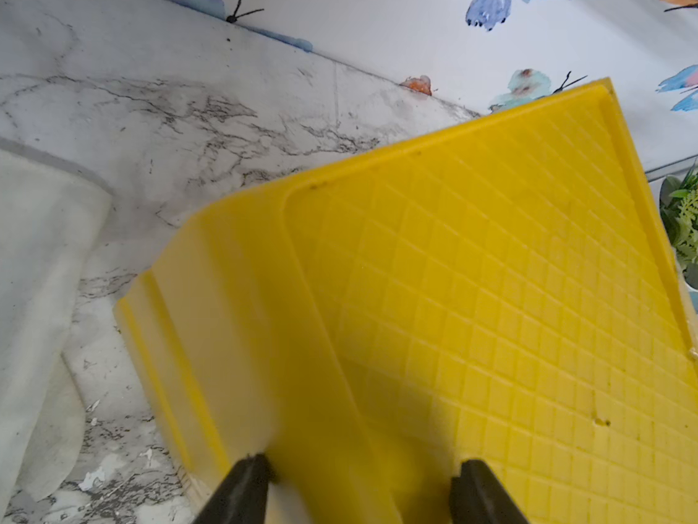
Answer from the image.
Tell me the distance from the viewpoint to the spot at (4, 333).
223 mm
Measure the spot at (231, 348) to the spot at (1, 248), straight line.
225 mm
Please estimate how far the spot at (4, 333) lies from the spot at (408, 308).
236 mm
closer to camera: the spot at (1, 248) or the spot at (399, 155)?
The spot at (399, 155)
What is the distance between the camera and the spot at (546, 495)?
110 mm
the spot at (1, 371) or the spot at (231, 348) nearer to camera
The spot at (231, 348)
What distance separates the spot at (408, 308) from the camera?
91 mm
